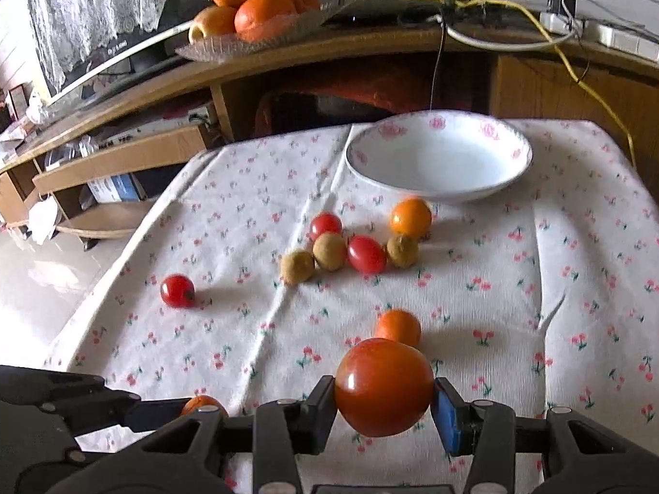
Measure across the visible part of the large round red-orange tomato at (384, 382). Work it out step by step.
Physical size ~ 3.8 cm
Opposite edges: (384, 336), (384, 437)
Apparent size = 437 - 336 = 101 px
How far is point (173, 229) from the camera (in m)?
0.35
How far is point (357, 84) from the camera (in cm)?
46.4
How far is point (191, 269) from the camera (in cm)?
30.4
